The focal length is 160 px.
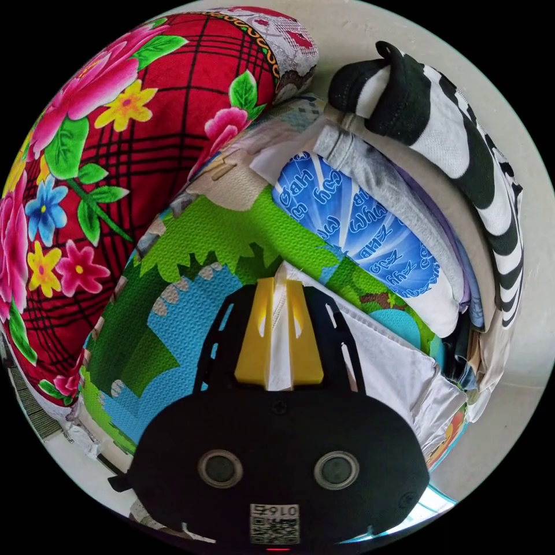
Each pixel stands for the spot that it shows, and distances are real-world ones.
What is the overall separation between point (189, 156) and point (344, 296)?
342mm

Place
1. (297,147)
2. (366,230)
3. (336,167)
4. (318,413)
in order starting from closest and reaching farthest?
1. (318,413)
2. (336,167)
3. (366,230)
4. (297,147)

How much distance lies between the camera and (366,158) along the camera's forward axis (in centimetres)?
15.1

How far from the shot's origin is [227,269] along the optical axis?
0.246 metres

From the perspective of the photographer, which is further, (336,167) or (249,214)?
(249,214)

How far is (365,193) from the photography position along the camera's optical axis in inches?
7.18

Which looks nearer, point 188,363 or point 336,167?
point 336,167

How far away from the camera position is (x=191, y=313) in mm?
232

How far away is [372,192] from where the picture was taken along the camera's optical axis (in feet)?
0.543

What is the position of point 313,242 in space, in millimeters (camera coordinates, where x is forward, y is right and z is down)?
(271, 59, -71)

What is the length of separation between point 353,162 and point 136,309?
15.30 inches

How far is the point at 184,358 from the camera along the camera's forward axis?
8.86 inches

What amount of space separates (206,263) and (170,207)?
0.133 meters

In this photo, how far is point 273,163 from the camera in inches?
9.24

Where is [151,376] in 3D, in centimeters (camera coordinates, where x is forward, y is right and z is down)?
(20.9, -23.0, 16.5)

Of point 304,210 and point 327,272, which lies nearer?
point 304,210

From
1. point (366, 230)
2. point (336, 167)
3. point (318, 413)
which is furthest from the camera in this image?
point (366, 230)

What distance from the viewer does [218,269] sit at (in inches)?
9.61

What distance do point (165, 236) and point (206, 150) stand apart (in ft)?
0.527

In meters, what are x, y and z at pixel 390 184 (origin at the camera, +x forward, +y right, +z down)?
(0.154, 0.141, -0.125)

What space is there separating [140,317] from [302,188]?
12.72 inches

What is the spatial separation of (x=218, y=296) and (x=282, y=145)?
11.47 inches

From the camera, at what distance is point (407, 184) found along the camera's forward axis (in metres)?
0.167
